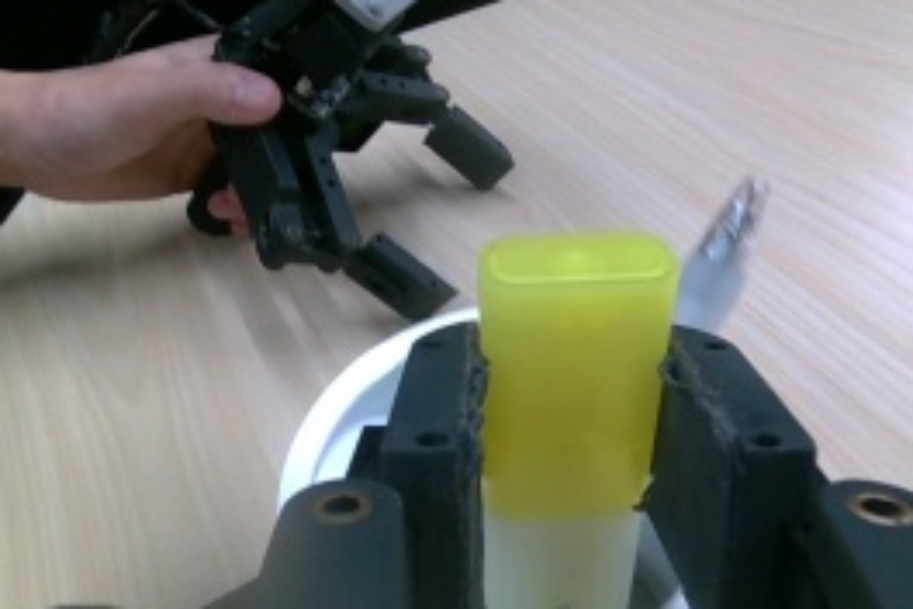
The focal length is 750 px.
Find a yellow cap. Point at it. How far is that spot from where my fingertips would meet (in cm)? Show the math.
Where the fingertips would meet: pixel (563, 385), depth ≈ 11.2 cm
Yellow cap: pixel (579, 288), depth ≈ 9.1 cm
Forward = object depth - fingertip depth = 9.1 - 11.2 = -2.1 cm
Right of the fingertips ≈ 0.0 cm
Down from the fingertips ≈ -1.3 cm
Straight-line distance = √(forward² + right² + down²) = √((-2.1)² + 0.0² + (-1.3)²) = 2.5 cm
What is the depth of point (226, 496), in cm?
25.6
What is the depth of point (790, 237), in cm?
32.3
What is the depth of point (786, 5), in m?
0.491
